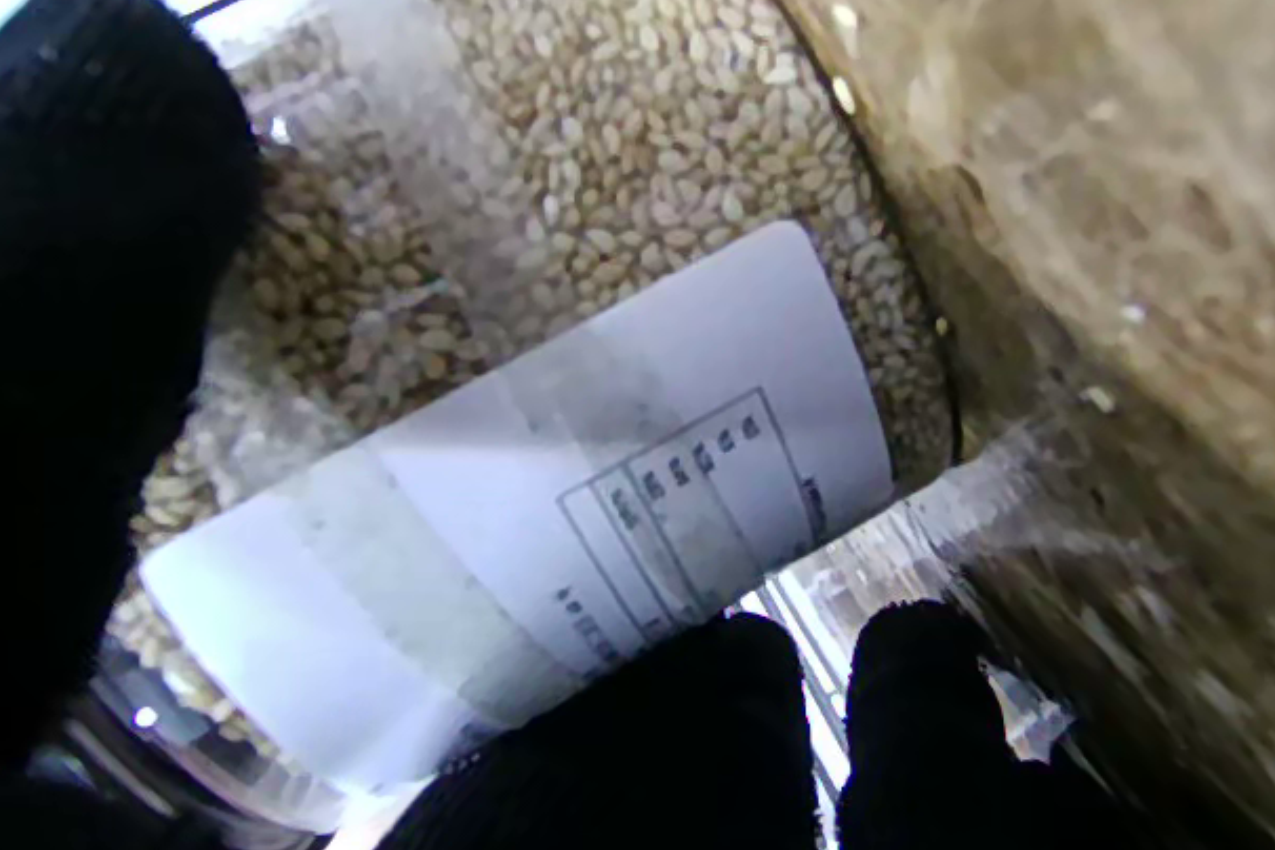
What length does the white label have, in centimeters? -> 6.1 cm
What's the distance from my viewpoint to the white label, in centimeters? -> 9.5 cm
